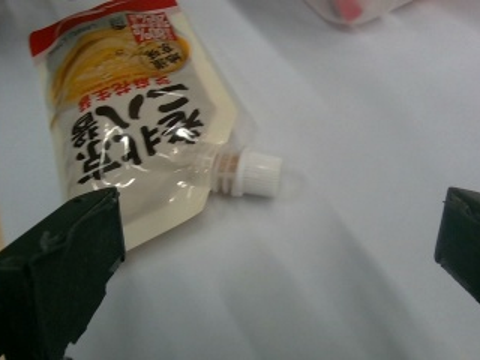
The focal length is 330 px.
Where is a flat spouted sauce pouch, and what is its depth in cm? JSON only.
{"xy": [119, 105], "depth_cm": 15.2}
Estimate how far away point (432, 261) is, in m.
0.131
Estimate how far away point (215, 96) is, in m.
0.162
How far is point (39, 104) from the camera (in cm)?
18.2
